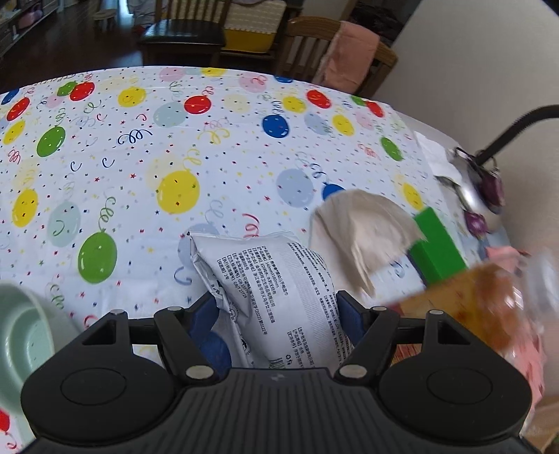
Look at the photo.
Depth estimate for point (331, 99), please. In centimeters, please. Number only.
38.7
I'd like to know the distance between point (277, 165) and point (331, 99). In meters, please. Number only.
0.199
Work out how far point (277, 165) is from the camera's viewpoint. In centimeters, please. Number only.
28.6
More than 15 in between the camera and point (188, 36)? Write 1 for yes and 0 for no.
1
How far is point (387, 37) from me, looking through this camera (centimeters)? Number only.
217.3
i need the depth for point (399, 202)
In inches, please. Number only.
12.8
